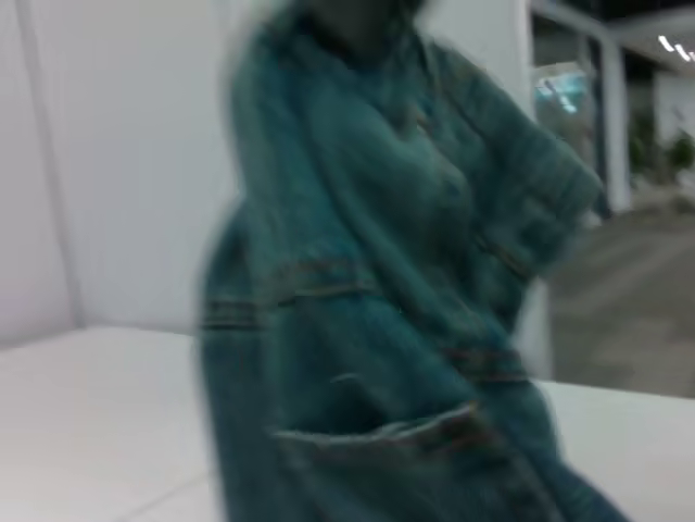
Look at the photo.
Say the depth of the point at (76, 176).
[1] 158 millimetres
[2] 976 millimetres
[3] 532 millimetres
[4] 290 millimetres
2
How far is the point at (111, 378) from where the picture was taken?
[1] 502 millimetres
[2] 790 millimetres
2
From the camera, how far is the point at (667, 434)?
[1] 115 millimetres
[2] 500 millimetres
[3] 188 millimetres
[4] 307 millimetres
2
